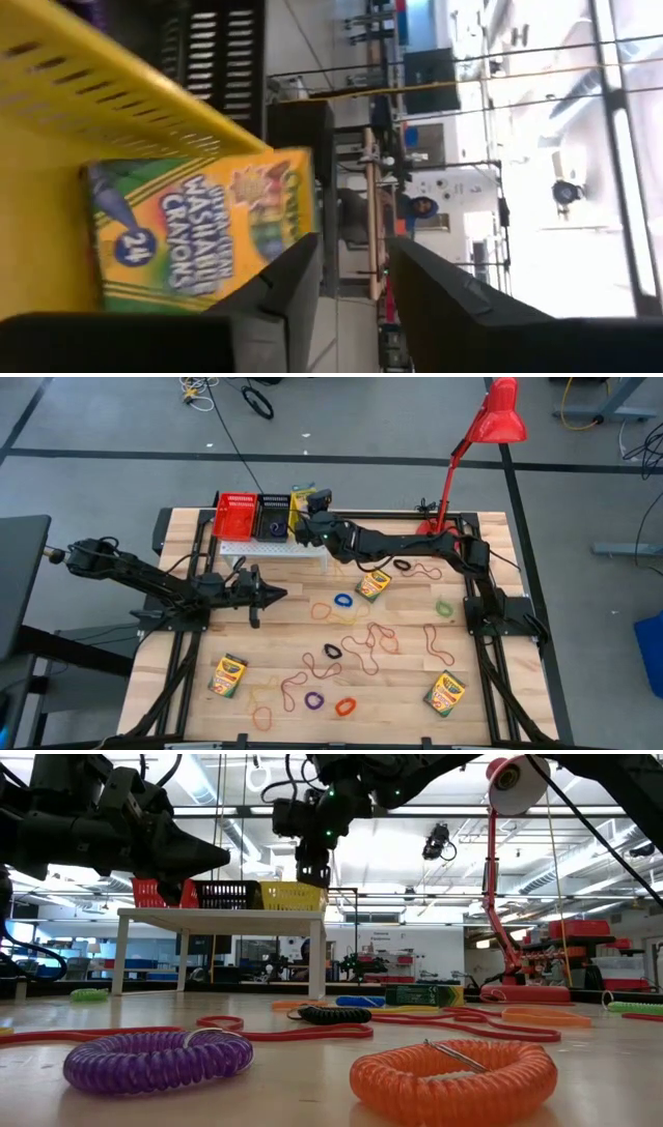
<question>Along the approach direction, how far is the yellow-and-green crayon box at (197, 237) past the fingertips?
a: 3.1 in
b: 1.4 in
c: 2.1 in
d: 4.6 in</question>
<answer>b</answer>
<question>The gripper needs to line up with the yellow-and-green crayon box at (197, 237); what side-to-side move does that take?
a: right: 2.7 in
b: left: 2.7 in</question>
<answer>b</answer>
